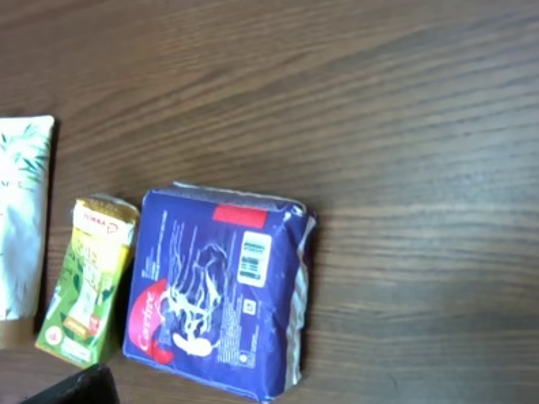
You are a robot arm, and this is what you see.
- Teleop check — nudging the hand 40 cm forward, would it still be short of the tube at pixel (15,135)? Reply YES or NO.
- NO
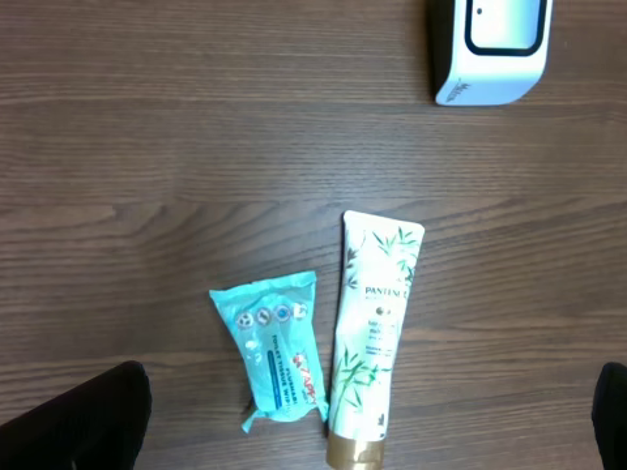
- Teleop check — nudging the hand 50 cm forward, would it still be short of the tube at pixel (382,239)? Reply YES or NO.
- NO
